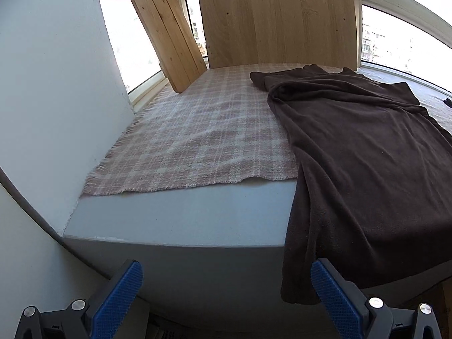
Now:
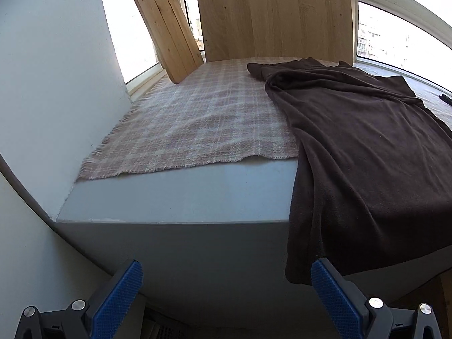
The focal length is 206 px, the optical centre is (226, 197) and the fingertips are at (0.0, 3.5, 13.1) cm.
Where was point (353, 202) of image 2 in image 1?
[348, 227]
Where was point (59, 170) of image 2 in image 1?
[63, 186]
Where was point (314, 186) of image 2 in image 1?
[310, 210]
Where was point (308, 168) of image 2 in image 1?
[306, 192]
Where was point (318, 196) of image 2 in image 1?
[314, 221]
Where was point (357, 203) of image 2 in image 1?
[353, 228]
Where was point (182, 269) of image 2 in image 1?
[184, 282]
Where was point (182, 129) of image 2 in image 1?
[184, 146]
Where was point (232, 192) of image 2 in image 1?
[231, 214]
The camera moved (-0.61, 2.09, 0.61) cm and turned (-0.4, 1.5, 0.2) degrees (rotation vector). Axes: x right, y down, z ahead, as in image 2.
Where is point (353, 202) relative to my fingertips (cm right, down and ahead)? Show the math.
Match in image 1: (348, 227)
Lens distortion: too large to triangulate
Depth by eye ≈ 15.8 cm
Right of the camera ≈ 11.3 cm
Down from the camera ≈ 0.5 cm
Offset = (right, down, depth) − fingertips = (11.3, 0.5, 15.8) − (0.0, 3.5, 13.1) = (11.3, -3.0, 2.7) cm
Between the fingers? no
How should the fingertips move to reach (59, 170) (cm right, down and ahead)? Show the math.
Match in image 1: (63, 186)
Lens distortion: too large to triangulate
Depth by eye ≈ 21.0 cm
Right of the camera ≈ -22.8 cm
Down from the camera ≈ -3.7 cm
Offset = (right, down, depth) − fingertips = (-22.8, -3.7, 21.0) − (0.0, 3.5, 13.1) = (-22.8, -7.2, 7.9) cm
Between the fingers? no
